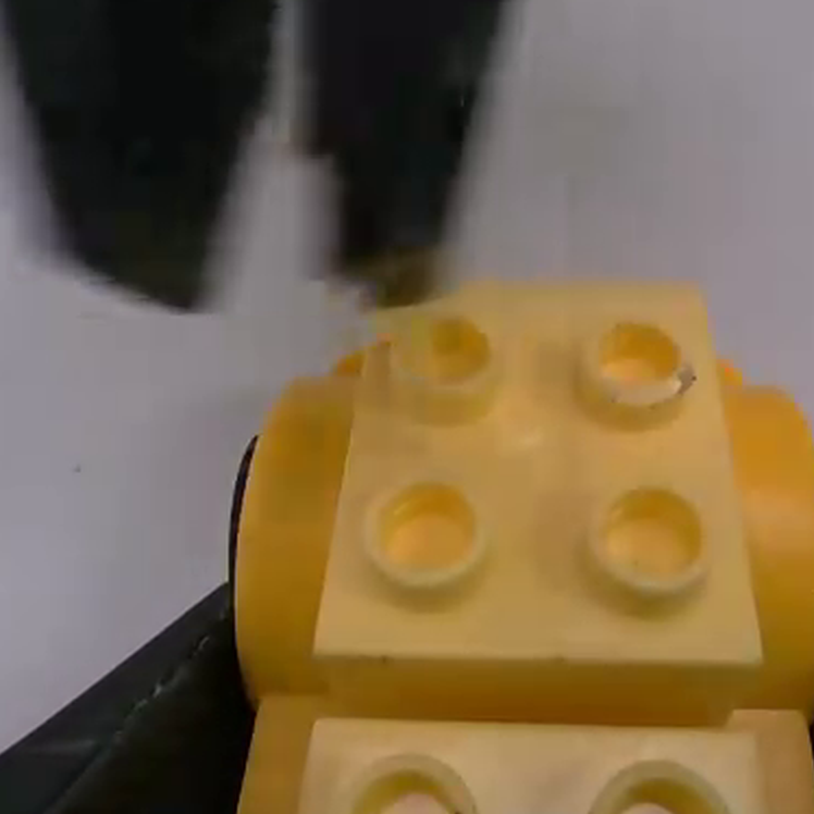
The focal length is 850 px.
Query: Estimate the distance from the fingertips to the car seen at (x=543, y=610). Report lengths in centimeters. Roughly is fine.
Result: 3
